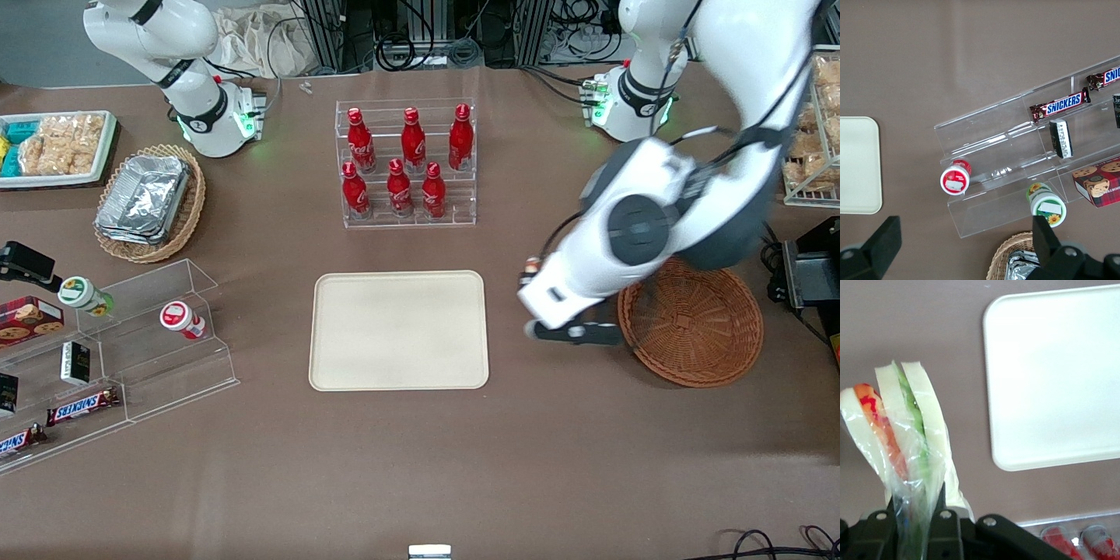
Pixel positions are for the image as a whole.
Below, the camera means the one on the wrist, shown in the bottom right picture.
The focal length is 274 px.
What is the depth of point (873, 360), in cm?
38.3
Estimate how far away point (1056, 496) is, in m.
0.476
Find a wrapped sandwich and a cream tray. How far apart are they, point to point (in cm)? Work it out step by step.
Wrapped sandwich: pixel (897, 433), depth ≈ 14.5 cm
Cream tray: pixel (1083, 370), depth ≈ 40.5 cm
Offset in the image plane ≈ 22.6 cm
Depth offset = 40.5 - 14.5 = 26.0 cm
Total distance = √(offset in the image plane² + depth offset²) = √(22.6² + 26.0²) = 34.4 cm
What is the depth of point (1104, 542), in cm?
46.5
